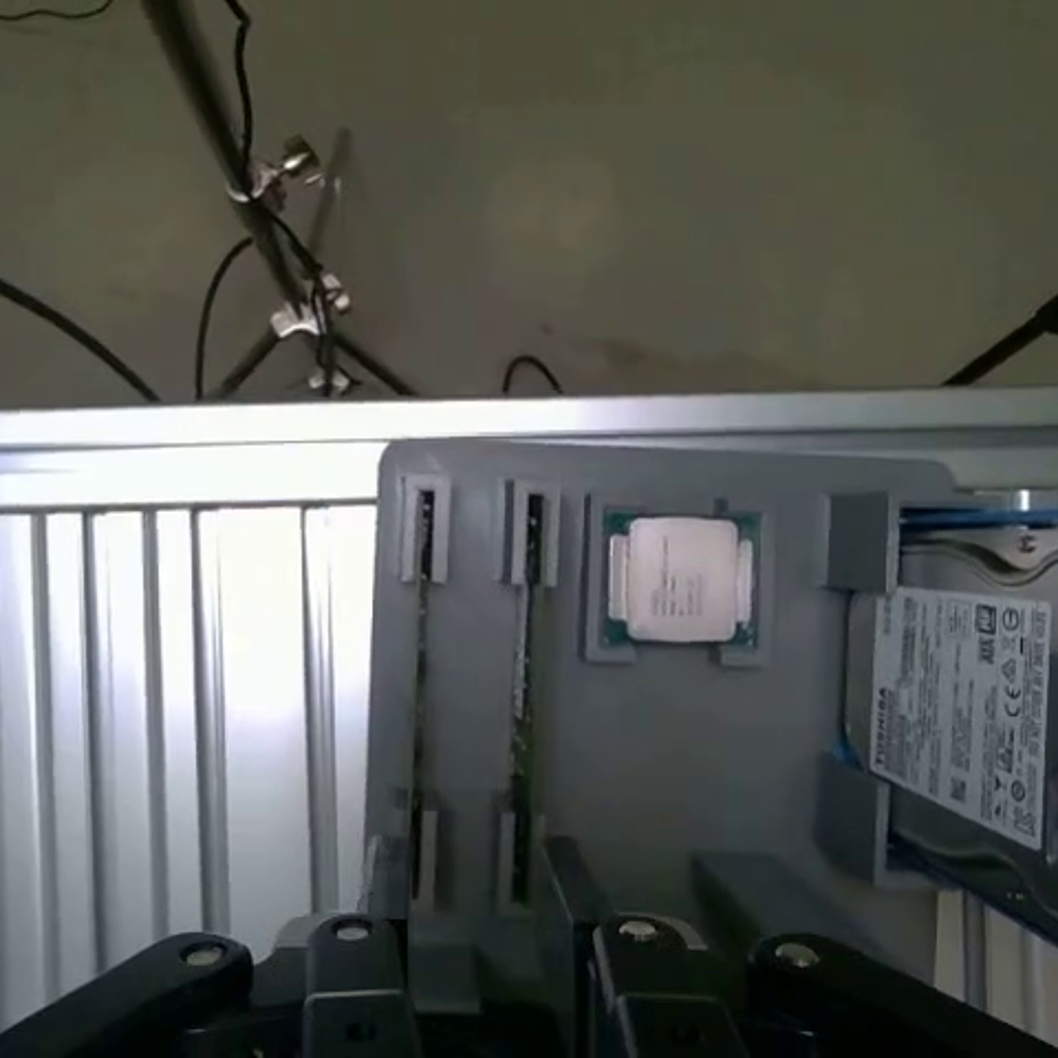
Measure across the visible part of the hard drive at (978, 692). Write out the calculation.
True size ≈ 10.6 cm
Edges: (978, 514), (978, 893)
Size in the image = 893 - 514 = 379 px
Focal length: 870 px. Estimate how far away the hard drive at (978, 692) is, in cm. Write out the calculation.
Distance = focal length × true size / size in the image = 870 × 10.6 / 379 = 24.3 cm
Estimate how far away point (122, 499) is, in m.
0.313
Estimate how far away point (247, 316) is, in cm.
114.7
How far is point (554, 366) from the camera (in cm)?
116.4
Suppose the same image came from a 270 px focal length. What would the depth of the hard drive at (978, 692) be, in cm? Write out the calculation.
Distance = focal length × true size / size in the image = 270 × 10.6 / 379 = 7.6 cm
